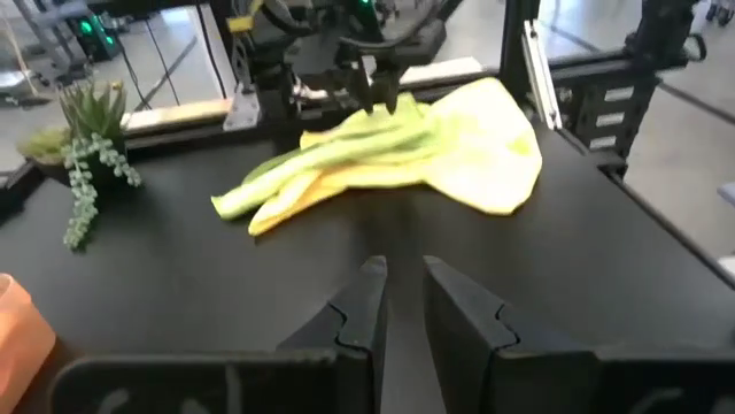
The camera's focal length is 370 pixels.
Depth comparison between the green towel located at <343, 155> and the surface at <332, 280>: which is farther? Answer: green towel located at <343, 155>
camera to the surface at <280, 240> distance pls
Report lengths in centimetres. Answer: 37.7
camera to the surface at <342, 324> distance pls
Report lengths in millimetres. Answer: 65
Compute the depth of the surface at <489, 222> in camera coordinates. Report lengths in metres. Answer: 0.362
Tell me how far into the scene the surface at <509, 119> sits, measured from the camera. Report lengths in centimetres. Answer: 45.9
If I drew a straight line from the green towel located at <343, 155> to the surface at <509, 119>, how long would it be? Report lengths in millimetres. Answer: 213
